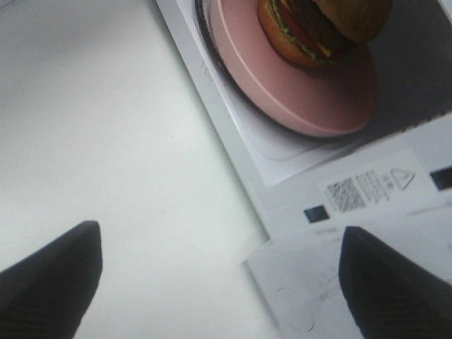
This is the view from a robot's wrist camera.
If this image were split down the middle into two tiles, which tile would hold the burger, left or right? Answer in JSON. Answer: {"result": "right"}
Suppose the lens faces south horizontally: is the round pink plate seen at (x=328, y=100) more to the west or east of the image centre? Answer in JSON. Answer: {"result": "west"}
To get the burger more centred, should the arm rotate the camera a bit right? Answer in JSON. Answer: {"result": "yes"}
